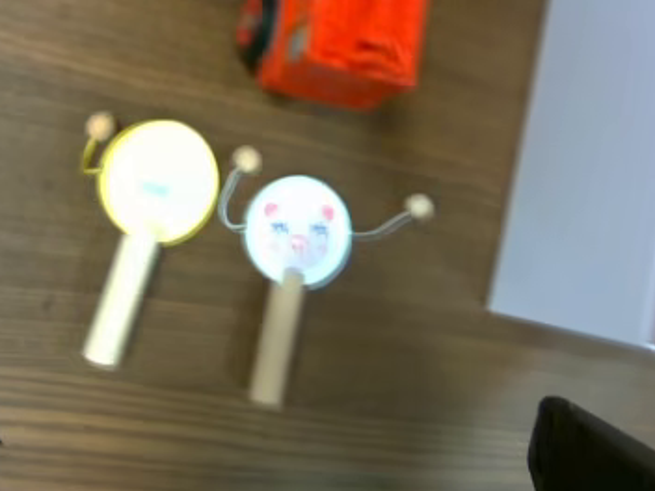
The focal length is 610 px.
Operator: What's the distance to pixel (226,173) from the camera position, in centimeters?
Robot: Close to 26.7 centimeters.
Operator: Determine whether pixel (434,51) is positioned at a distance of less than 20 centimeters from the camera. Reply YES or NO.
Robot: NO
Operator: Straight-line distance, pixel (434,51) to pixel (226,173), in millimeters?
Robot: They're about 129 millimeters apart.
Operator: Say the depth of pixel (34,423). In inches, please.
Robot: The camera is 9.4 inches from pixel (34,423).
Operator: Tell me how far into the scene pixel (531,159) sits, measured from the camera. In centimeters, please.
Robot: Close to 32.9 centimeters.
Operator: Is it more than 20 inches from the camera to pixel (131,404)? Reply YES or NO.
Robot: NO
